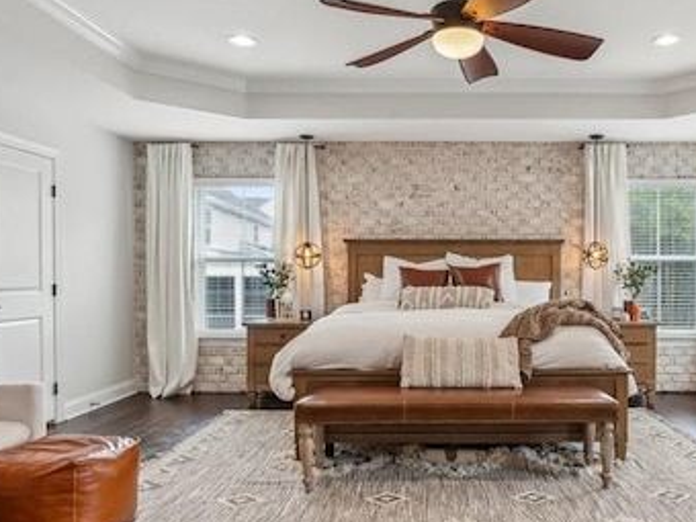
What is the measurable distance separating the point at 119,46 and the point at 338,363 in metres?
2.83

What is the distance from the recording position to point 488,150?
20.1 ft

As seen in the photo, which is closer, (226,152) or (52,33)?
(52,33)

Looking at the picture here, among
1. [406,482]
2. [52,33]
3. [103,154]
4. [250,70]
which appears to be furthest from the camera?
[103,154]

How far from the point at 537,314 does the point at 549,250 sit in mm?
2066

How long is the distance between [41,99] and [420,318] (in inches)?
132

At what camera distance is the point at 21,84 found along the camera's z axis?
483cm

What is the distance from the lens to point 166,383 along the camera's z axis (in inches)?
255

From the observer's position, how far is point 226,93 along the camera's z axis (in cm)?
558

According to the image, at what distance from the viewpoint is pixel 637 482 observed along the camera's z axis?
3.18m

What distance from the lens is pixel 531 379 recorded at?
152 inches

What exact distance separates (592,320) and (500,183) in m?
2.36

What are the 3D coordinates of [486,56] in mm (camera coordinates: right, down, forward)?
(806, -1172, 3423)

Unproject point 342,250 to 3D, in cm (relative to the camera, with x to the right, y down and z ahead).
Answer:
(-1, -10, 639)

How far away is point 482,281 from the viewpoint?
554cm

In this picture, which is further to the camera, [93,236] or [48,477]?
[93,236]

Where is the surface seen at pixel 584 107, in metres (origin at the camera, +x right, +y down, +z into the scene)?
(2.10, -1.36, 5.12)

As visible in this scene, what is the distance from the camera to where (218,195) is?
6798mm

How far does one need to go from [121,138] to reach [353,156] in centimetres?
228

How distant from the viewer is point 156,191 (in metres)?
6.60

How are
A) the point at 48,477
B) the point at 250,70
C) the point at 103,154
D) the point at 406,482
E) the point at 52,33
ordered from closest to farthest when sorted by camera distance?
the point at 48,477 < the point at 406,482 < the point at 52,33 < the point at 250,70 < the point at 103,154

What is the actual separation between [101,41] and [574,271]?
14.7 feet

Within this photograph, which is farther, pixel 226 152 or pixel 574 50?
pixel 226 152
